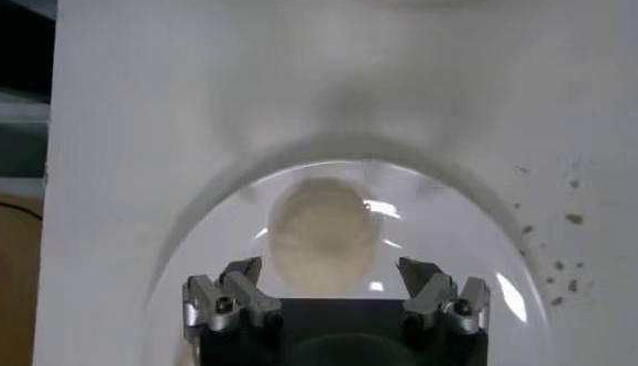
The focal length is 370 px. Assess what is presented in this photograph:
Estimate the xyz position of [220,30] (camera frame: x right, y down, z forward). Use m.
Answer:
(-0.084, -0.130, 0.307)

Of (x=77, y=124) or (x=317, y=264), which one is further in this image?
(x=77, y=124)

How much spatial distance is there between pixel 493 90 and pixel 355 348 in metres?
0.266

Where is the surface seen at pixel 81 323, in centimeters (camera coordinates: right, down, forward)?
(-19.3, 11.4, 29.2)

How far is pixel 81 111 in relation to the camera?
0.299 meters

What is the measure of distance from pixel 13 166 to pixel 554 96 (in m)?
1.015

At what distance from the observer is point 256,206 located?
284 mm

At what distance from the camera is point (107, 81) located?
30.2 centimetres

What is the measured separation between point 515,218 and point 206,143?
0.881 feet

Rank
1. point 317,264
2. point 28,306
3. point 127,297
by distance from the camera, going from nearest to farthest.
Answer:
point 317,264 < point 127,297 < point 28,306

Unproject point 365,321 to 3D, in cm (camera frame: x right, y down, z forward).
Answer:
(1.9, 5.8, 15.3)

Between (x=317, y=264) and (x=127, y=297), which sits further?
(x=127, y=297)

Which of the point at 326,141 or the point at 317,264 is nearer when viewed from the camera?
the point at 317,264

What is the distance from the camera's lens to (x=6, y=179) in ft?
2.627

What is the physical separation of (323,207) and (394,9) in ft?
0.602

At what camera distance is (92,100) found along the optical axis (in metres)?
0.300

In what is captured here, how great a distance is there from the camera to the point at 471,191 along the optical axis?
1.017ft

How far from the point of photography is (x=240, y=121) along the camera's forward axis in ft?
0.999

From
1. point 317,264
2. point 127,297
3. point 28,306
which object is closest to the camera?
point 317,264

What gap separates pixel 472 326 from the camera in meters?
0.145

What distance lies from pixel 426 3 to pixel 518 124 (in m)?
0.131

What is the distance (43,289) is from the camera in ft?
0.957

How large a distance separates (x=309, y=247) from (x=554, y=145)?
0.230 meters
